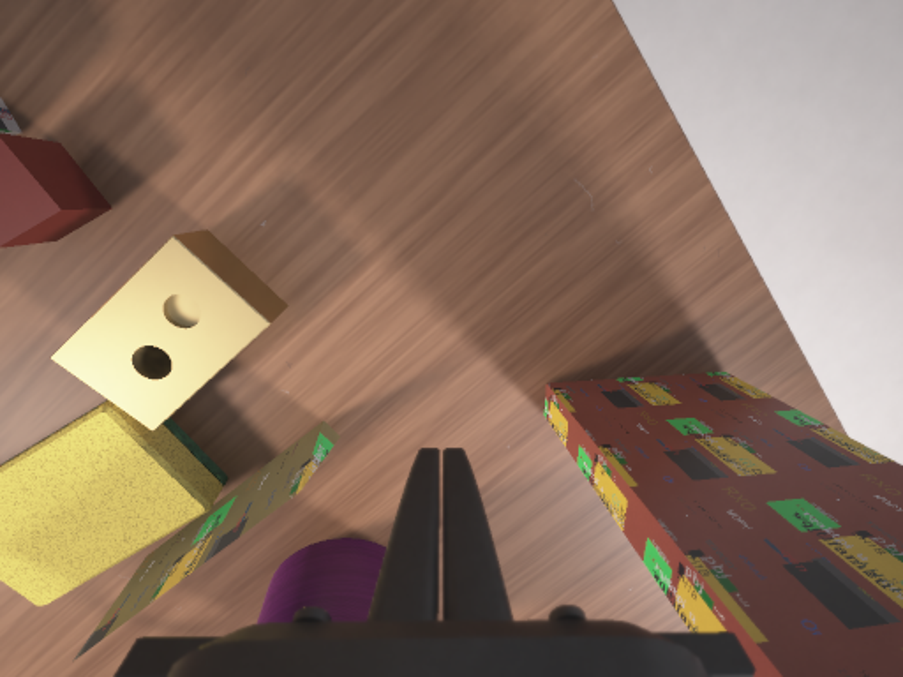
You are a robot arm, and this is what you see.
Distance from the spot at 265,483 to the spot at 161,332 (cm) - 8.5 cm
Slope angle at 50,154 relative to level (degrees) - 90°
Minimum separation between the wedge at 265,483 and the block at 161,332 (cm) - 5.2 cm
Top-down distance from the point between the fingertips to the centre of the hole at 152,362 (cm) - 11.1 cm
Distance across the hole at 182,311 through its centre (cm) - 1.4 cm
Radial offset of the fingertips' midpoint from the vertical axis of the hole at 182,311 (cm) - 9.8 cm
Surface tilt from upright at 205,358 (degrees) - 90°
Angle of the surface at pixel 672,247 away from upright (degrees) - 90°
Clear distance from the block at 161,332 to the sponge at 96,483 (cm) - 0.9 cm
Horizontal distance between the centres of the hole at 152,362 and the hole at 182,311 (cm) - 2.6 cm
